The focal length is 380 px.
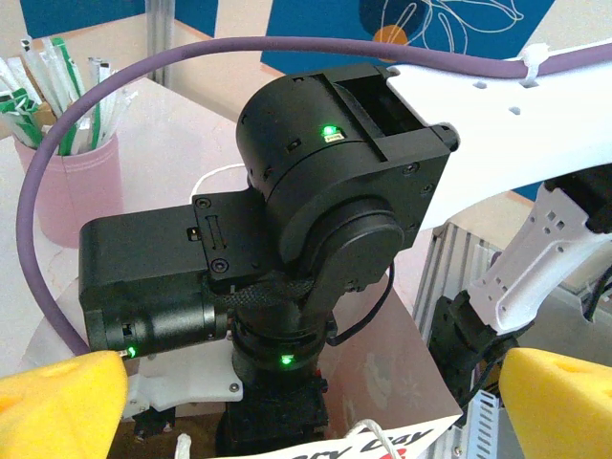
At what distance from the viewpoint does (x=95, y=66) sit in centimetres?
42.4

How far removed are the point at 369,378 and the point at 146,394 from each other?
17.1 centimetres

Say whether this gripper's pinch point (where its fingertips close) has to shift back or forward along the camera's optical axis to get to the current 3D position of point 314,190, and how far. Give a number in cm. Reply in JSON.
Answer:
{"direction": "forward", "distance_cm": 3.4}

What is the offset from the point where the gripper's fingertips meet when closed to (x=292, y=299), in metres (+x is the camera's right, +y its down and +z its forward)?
(-0.008, -0.004, 0.072)

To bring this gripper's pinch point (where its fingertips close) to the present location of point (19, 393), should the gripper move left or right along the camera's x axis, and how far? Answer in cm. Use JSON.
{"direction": "left", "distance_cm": 5.6}

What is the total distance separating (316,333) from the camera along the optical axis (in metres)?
0.22

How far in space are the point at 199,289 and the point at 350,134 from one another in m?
0.09

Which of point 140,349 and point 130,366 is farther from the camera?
point 130,366

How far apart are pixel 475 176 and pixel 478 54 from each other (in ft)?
1.79

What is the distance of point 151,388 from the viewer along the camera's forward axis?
8.89 inches

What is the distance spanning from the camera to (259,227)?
162 millimetres

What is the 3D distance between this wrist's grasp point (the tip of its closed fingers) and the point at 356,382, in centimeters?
25.3

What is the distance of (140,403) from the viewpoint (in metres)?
0.22

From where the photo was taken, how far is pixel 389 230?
133 mm

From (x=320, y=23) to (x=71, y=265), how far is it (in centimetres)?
56.2

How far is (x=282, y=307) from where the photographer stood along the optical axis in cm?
19.1

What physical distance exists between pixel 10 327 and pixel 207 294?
38.9cm

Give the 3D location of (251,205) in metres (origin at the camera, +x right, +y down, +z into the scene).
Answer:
(-0.025, -0.011, 0.170)

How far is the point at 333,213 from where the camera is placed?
0.13 m

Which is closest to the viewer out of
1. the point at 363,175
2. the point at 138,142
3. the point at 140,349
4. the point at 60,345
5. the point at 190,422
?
the point at 363,175

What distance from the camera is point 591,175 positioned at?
0.28 meters

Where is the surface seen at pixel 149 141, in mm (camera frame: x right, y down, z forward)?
(-290, -162, 692)

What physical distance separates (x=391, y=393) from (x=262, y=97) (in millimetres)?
234

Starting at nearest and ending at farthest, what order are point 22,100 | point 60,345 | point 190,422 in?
point 60,345, point 190,422, point 22,100

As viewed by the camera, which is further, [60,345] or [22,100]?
[22,100]

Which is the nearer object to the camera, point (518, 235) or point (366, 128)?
point (366, 128)

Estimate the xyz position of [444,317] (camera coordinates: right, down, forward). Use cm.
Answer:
(21.1, 13.6, 57.4)
